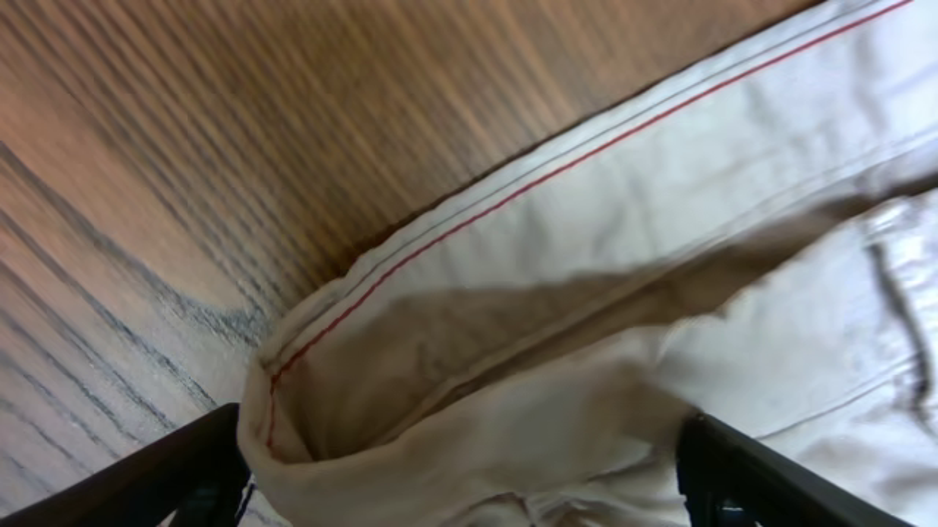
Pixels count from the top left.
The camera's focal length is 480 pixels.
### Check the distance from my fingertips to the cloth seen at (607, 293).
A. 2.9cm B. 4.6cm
B

